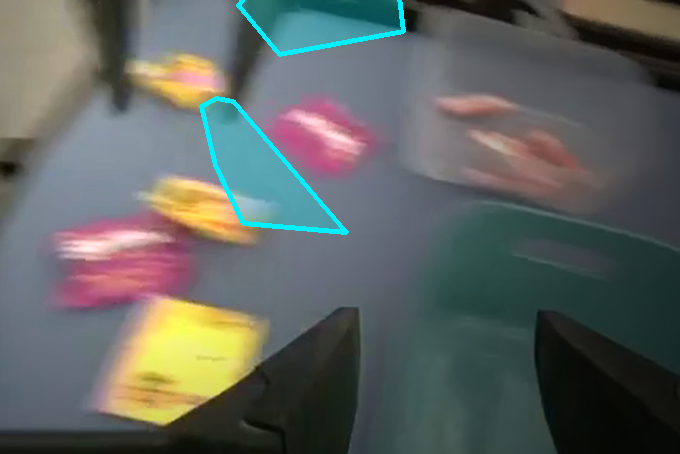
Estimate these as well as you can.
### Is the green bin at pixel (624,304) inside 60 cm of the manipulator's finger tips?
Yep.

